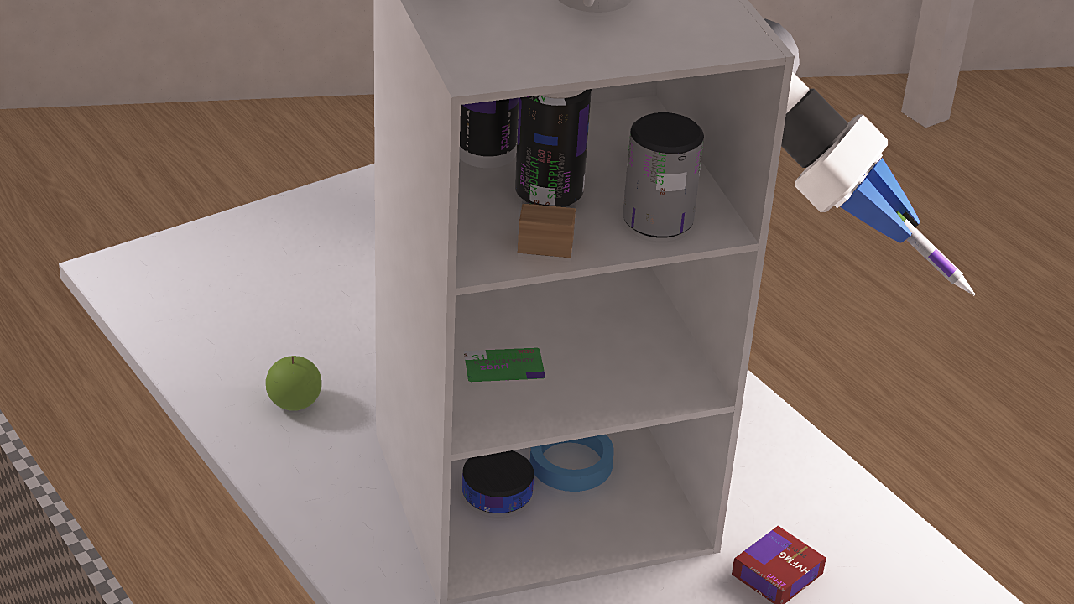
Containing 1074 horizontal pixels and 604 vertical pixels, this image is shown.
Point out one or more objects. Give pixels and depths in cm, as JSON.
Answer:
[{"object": "marker", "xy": [935, 257], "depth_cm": 220.4}, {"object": "card", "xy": [504, 364], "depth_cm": 207.9}]

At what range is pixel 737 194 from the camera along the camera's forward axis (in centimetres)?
194.6

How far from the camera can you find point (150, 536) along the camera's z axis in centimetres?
346.0

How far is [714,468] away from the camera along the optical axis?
2132 millimetres

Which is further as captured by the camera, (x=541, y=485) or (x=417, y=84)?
(x=541, y=485)

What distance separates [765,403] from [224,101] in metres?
2.62

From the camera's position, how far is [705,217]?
6.375 feet

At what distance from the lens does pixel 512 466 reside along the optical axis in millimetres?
2217

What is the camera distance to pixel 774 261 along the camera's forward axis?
425.9cm

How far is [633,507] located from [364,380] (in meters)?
0.41

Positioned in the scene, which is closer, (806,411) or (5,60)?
(806,411)

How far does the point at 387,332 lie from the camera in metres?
2.15

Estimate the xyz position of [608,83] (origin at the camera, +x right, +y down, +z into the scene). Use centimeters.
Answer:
(6.7, -20.4, 173.4)

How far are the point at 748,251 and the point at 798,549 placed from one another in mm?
423

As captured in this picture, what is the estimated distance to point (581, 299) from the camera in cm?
218.2

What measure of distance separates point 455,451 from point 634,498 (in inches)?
13.81

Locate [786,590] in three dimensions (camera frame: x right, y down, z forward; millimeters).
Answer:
(282, 327, 2104)

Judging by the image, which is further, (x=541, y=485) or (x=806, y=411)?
(x=806, y=411)
